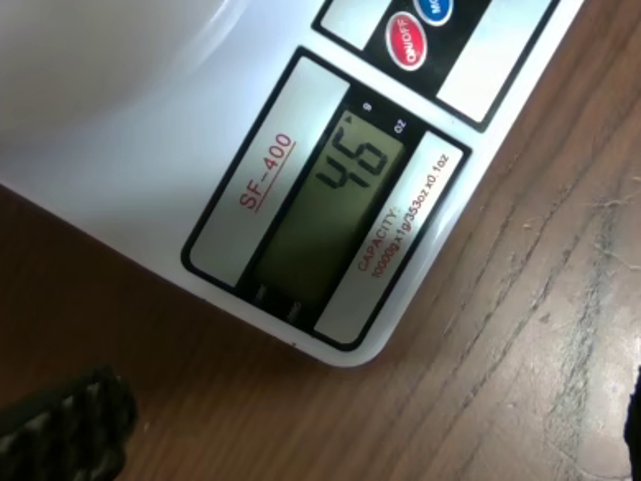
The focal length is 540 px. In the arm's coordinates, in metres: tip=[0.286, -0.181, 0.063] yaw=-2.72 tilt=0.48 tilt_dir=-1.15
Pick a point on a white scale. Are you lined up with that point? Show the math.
White scale: pixel (273, 171)
Going straight down, the gripper lands at: (381, 336)
Error right in the picture ≈ -0.030 m
Error up in the picture ≈ 0.046 m
Picture right, in the arm's axes = (cos(yaw), sin(yaw)) = (cos(-2.72), sin(-2.72)) = (-0.912, -0.409)
Picture up, in the arm's axes = (-sin(yaw), cos(yaw)) = (0.409, -0.912)
Move = error right × picture right + error up × picture up = -0.030 × (-0.912, -0.409) + 0.046 × (0.409, -0.912) = (0.046, -0.030) m
Goal = tip + move = (0.286, -0.181) + (0.046, -0.030) = (0.332, -0.211) m
Length of the move = √(0.046² + (-0.030)²) = 0.055 m
Lined up (within 0.02 m)? 0.055 ≥ 0.02, so no
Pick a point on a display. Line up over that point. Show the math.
Display: pixel (303, 266)
Going straight down, the gripper lands at: (381, 336)
Error right in the picture ≈ -0.021 m
Error up in the picture ≈ 0.021 m
Picture right, in the arm's axes = (cos(yaw), sin(yaw)) = (cos(-2.72), sin(-2.72)) = (-0.912, -0.409)
Picture up, in the arm's axes = (-sin(yaw), cos(yaw)) = (0.409, -0.912)
Move = error right × picture right + error up × picture up = -0.021 × (-0.912, -0.409) + 0.021 × (0.409, -0.912) = (0.028, -0.011) m
Goal = tip + move = (0.286, -0.181) + (0.028, -0.011) = (0.314, -0.192) m
Length of the move = √(0.028² + (-0.011)²) = 0.030 m
Lined up before moving (within 0.02 m)? 0.030 ≥ 0.02, so no
